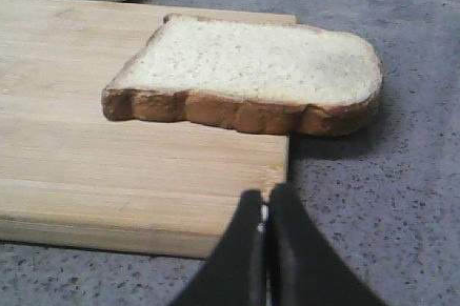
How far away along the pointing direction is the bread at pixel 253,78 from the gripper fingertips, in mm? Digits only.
155
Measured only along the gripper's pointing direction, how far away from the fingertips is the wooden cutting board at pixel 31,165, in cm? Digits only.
10.0
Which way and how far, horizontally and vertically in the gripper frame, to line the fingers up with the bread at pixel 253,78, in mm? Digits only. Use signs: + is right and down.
(-9, 20)
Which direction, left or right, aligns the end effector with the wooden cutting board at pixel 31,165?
left
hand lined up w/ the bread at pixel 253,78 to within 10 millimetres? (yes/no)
No
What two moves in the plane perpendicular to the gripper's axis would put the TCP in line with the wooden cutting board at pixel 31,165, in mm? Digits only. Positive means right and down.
(-104, 41)
